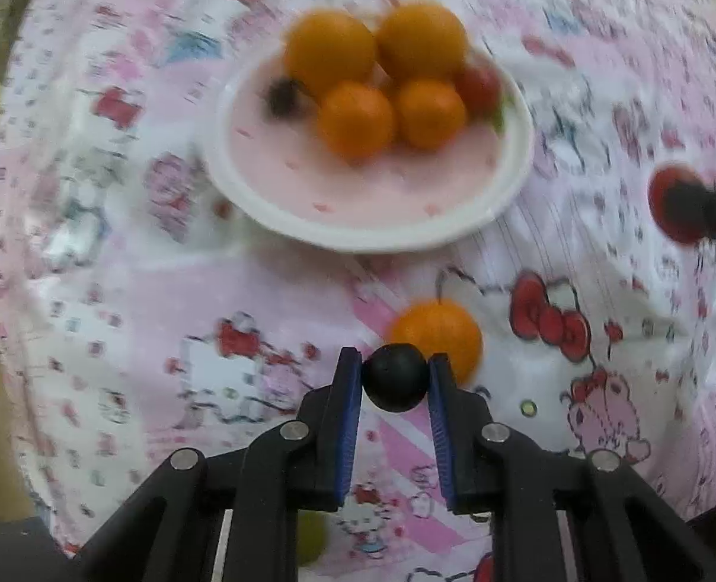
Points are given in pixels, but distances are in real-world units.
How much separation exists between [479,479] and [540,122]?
22.7 cm

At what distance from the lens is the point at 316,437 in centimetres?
8.2

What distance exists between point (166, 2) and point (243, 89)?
18.3 cm

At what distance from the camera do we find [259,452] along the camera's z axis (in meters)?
0.074

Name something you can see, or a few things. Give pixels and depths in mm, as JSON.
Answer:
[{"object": "dark round fruit", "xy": [395, 378], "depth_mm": 110}, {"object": "green fruit", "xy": [311, 539], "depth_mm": 129}, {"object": "loose orange", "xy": [438, 334], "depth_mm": 152}, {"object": "red tomato", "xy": [476, 89], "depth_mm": 187}, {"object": "small dark fruit", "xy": [280, 95], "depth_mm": 197}]

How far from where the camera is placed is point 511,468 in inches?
2.58

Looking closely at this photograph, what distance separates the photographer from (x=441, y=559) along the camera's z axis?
136mm

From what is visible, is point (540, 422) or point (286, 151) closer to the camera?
point (540, 422)

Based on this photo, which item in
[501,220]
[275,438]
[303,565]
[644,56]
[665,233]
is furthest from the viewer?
[644,56]

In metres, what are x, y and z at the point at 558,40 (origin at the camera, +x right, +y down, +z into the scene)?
(0.164, -0.210, 0.218)

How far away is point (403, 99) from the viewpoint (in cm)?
18.5

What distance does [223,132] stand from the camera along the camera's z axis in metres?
0.186

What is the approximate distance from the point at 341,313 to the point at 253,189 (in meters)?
0.078

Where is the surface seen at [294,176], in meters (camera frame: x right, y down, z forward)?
(-0.037, -0.064, 0.198)

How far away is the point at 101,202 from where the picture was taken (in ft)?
0.570

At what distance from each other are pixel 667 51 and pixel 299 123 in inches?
15.06

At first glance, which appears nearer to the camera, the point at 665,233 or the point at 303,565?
the point at 665,233

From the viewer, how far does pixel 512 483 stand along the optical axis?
0.061m
